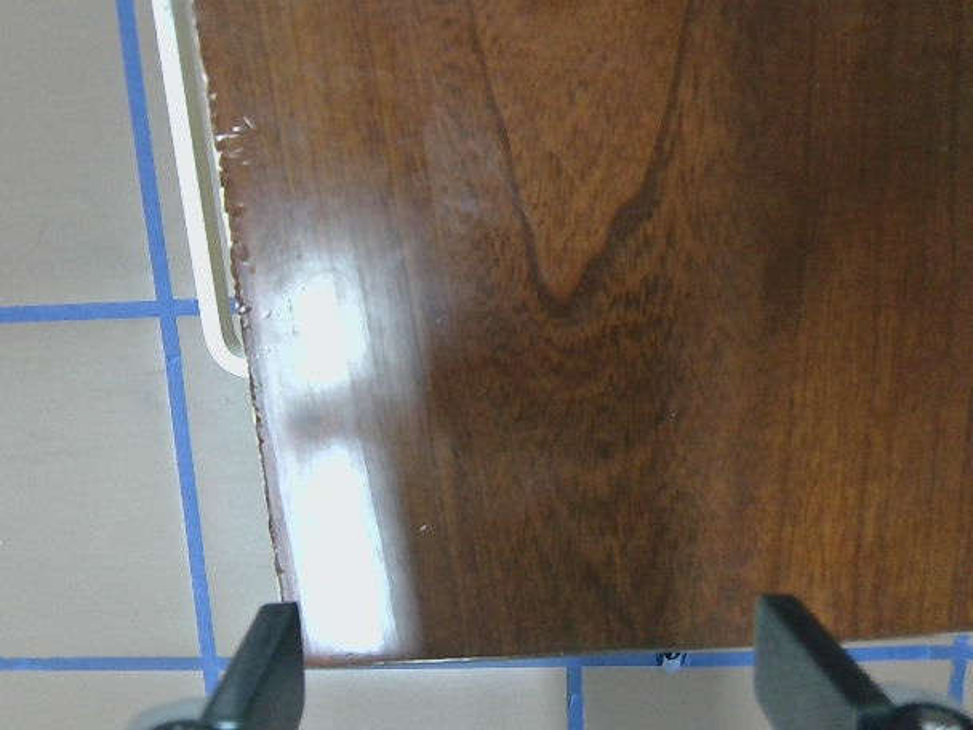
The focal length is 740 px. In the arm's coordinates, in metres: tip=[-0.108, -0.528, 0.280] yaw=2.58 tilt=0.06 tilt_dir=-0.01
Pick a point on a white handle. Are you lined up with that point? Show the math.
White handle: at (191, 156)
Going straight down, the gripper lands at: (518, 493)
Gap right in the image: about -0.119 m
Gap up in the image: about 0.114 m
Image right, in the arm's axes = (cos(yaw), sin(yaw)) = (cos(2.58), sin(2.58)) = (-0.846, 0.533)
Image up, in the arm's axes = (-sin(yaw), cos(yaw)) = (-0.533, -0.846)
Move = gap right * image right + gap up * image up = -0.119 * (-0.846, 0.533) + 0.114 * (-0.533, -0.846) = (0.040, -0.160) m
Target = tip + move = (-0.108, -0.528) + (0.040, -0.160) = (-0.068, -0.688) m
Length of the move = sqrt(0.040^2 + (-0.160)^2) = 0.165 m
Lined up (within 0.02 m)? 0.165 >= 0.02, so no
